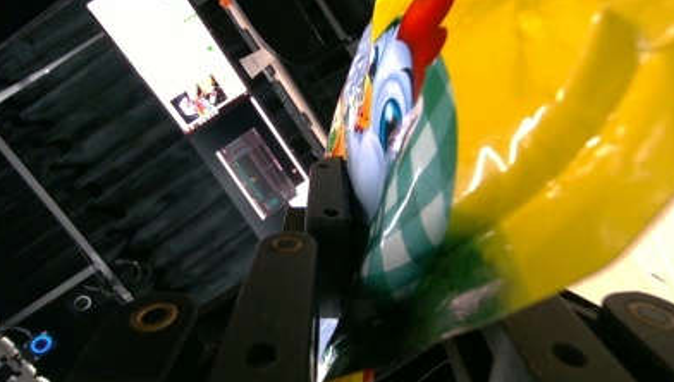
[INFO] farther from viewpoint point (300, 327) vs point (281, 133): Point (281, 133)
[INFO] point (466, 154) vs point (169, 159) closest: Point (466, 154)
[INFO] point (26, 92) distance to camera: 7 ft
